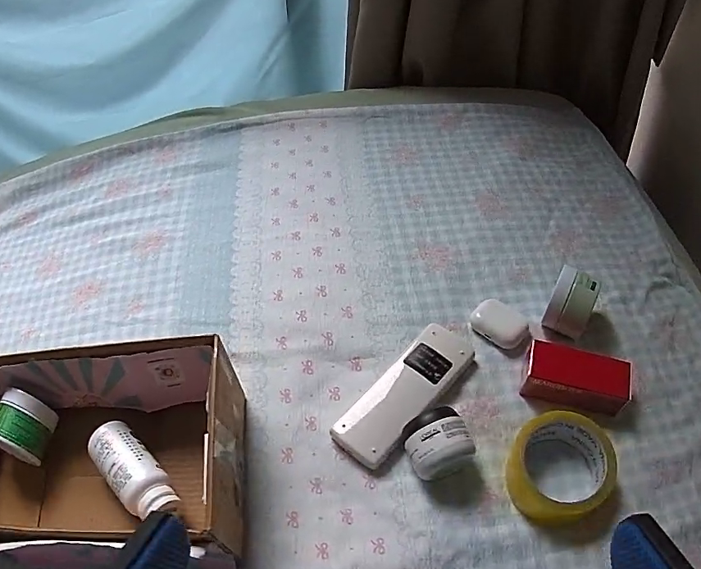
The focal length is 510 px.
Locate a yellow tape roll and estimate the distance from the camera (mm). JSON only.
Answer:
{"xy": [562, 464], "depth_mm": 401}

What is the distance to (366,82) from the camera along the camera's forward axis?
0.87 m

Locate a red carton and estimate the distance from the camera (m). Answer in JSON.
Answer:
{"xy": [578, 380], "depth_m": 0.415}

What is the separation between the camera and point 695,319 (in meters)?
0.48

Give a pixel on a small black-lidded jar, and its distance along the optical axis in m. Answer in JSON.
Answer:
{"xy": [437, 443], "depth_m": 0.380}

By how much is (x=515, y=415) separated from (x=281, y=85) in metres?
0.86

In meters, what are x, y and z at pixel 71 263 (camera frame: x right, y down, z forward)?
(-0.372, -0.042, 0.601)

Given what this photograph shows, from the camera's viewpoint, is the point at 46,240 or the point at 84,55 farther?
the point at 84,55

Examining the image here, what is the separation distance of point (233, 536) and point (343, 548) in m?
0.09

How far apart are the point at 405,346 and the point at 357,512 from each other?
0.17 m

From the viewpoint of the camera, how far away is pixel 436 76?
85.3 centimetres

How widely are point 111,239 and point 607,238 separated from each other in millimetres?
641

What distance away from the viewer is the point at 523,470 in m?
0.37

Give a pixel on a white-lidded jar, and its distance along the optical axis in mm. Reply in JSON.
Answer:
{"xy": [21, 427], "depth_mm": 398}

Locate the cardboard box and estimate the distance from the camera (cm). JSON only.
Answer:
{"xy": [222, 438], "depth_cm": 36.1}

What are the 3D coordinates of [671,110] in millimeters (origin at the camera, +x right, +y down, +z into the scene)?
(583, -357, 766)

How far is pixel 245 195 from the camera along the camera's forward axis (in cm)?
65.4

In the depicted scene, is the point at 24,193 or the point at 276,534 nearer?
the point at 276,534

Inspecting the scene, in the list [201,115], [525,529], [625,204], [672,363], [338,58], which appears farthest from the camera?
[338,58]

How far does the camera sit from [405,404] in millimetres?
439

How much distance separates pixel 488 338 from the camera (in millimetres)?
487

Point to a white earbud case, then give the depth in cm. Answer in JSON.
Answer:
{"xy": [498, 323], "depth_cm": 48.6}

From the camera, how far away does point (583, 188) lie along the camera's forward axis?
63.6cm
